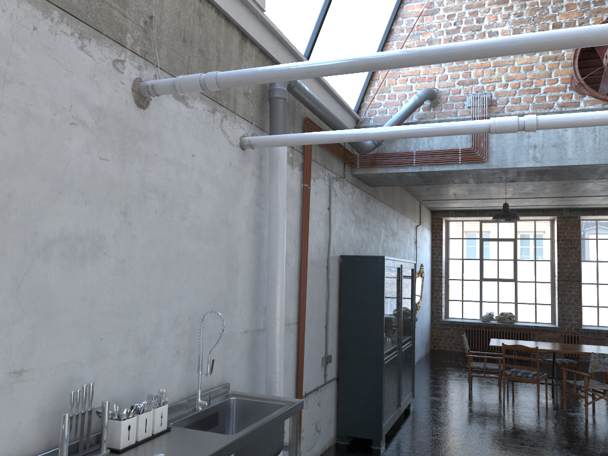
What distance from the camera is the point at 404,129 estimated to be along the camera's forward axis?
3755mm

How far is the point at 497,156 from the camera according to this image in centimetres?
656

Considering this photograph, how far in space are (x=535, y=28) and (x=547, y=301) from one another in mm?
9802

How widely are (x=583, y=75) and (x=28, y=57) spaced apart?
21.4ft

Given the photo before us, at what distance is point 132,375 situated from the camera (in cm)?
300

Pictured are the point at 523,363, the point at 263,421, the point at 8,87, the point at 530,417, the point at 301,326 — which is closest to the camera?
the point at 8,87

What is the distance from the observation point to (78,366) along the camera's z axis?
8.60 feet

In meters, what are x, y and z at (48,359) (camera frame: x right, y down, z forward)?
(-1.19, 0.61, 2.45)

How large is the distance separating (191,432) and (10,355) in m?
1.12

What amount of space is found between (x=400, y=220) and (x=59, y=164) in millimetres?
8633

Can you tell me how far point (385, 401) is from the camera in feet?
21.4

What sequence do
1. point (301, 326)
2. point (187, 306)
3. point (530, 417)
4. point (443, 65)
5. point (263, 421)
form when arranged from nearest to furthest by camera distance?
1. point (263, 421)
2. point (187, 306)
3. point (301, 326)
4. point (443, 65)
5. point (530, 417)

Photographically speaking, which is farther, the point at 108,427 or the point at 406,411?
the point at 406,411

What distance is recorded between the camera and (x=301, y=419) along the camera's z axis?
17.5 feet

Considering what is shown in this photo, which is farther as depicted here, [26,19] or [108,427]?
[108,427]

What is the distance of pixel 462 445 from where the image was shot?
6.49m

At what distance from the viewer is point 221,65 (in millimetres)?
3949

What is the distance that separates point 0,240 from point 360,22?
5336 millimetres

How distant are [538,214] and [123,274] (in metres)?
13.2

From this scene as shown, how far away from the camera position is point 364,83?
7300 millimetres

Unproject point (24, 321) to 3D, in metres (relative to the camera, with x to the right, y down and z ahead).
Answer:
(-1.24, 0.41, 2.33)

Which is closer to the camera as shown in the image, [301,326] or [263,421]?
[263,421]

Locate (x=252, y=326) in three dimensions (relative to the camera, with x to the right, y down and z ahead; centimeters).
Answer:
(-43, 83, 441)
